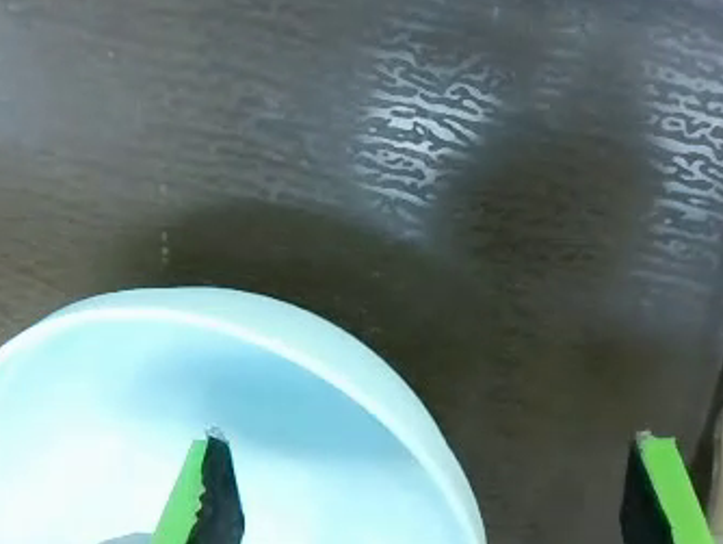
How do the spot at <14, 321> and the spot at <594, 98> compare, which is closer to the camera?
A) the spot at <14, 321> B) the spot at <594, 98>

B) the spot at <594, 98>

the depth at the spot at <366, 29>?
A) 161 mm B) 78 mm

A) 161 mm

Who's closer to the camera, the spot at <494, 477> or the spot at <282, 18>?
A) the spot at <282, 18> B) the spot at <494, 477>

A) the spot at <282, 18>

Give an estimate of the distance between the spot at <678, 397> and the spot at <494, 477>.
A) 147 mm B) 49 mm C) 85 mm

B) 49 mm

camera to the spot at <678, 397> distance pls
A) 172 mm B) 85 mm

A) 172 mm

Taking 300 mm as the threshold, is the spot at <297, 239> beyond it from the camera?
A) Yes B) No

B) No

